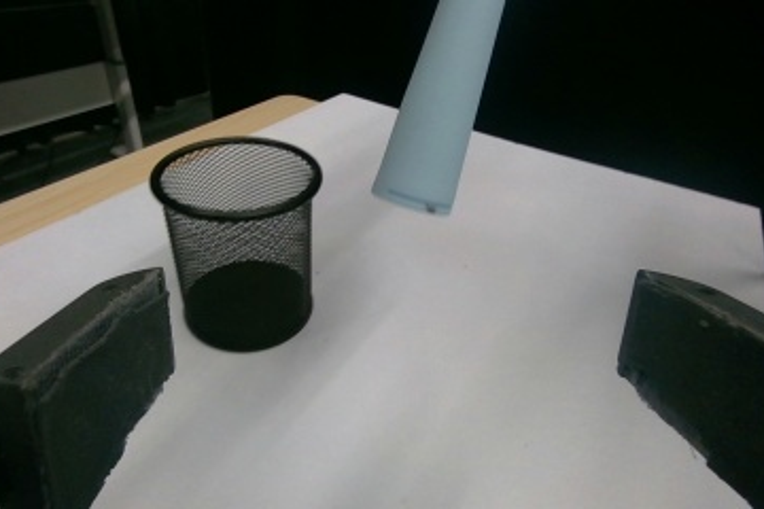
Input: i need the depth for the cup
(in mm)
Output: 228 mm
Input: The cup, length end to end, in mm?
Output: 128 mm
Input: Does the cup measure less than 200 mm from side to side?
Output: Yes
